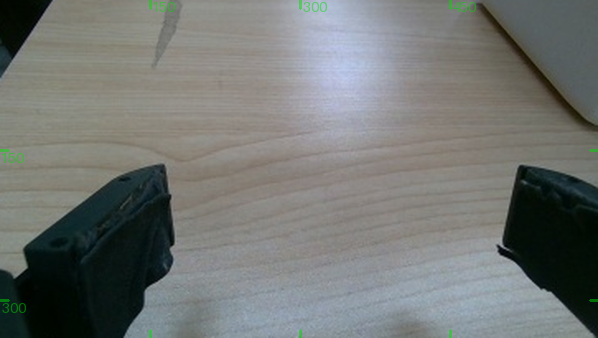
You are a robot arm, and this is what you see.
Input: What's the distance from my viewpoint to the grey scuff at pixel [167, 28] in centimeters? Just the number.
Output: 21.7
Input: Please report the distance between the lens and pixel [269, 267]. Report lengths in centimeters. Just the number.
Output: 12.3
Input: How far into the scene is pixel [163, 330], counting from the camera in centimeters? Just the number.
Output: 10.7
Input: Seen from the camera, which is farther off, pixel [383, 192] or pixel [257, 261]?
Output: pixel [383, 192]
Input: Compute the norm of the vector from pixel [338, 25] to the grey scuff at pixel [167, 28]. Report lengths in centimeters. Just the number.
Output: 10.8
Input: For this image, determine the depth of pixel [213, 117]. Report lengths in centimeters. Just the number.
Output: 17.0
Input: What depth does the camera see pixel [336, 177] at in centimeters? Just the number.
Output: 15.1
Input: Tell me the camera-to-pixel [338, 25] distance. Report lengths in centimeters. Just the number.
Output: 23.7
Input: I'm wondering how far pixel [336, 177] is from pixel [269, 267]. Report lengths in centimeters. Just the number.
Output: 4.9
